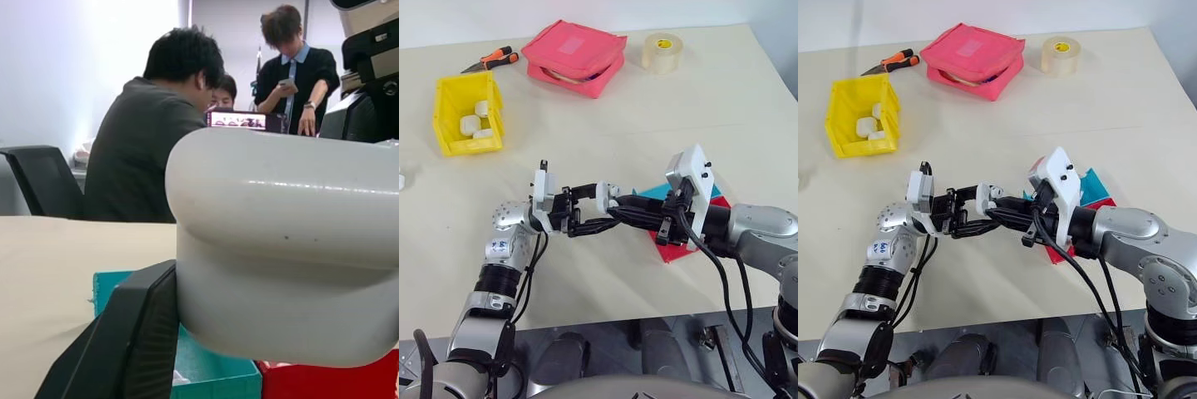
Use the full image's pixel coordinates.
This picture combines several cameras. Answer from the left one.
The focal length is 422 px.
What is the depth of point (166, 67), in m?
0.989
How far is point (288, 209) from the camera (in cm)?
7.3
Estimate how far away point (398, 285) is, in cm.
8.5
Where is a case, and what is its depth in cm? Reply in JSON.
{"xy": [311, 247], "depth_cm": 7.5}
